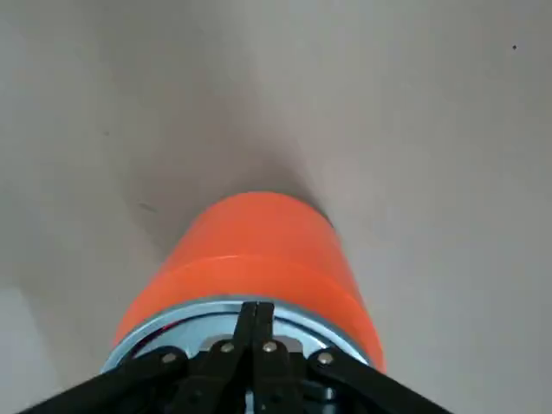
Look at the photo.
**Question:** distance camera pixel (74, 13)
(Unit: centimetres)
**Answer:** About 31.1 centimetres

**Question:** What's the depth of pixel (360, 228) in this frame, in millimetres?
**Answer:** About 365 millimetres

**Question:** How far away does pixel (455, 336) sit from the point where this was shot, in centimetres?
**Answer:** About 40.0 centimetres

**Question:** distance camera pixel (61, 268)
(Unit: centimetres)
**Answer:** About 37.6 centimetres

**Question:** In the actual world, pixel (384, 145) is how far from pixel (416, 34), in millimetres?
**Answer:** About 105 millimetres

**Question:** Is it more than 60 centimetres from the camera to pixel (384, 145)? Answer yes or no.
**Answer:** No

